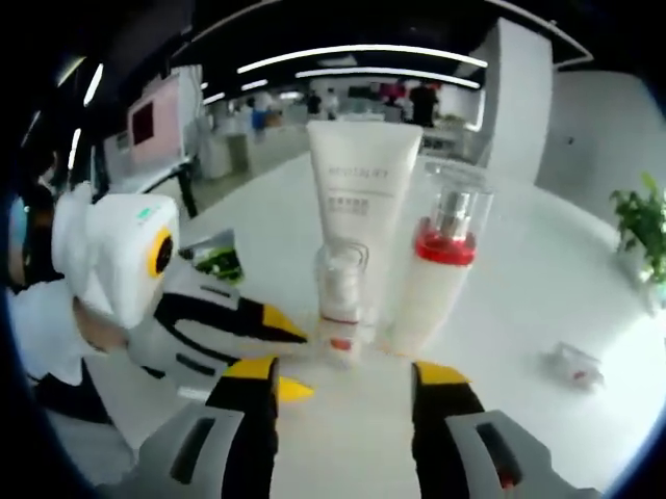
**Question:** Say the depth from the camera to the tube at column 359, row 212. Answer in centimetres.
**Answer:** 12.2

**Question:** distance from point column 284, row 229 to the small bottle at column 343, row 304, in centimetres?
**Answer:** 27.9

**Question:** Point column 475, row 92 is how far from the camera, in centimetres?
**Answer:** 253.6

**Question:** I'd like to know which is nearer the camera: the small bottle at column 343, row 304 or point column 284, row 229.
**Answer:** small bottle at column 343, row 304

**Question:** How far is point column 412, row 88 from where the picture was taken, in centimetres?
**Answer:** 283.7

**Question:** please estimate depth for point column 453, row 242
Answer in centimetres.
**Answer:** 11.3

